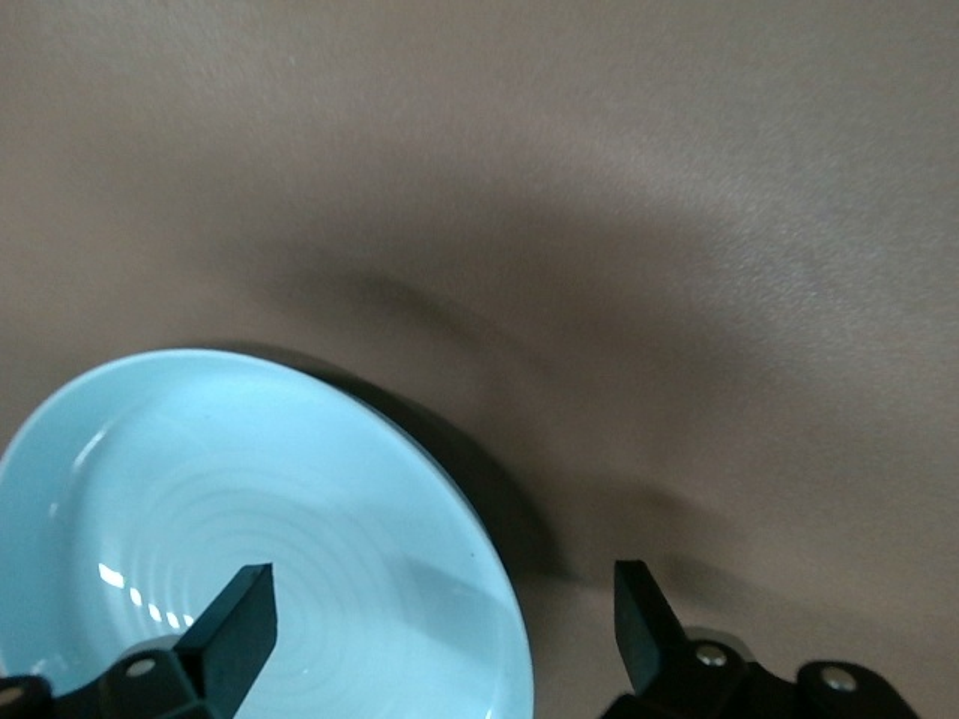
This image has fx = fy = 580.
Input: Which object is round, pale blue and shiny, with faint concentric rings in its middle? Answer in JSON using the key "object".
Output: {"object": "plate"}
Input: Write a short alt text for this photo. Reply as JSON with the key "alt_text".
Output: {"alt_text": "A light blue plate on a brownish-grey surface, with two black gripper fingers at the bottom edge."}
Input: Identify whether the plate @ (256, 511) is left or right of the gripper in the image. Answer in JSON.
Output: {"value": "left"}
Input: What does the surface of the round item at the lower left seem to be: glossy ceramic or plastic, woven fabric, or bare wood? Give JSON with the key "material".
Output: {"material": "glossy ceramic or plastic"}
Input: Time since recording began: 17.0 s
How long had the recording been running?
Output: The recording had been running for 17.0 seconds.
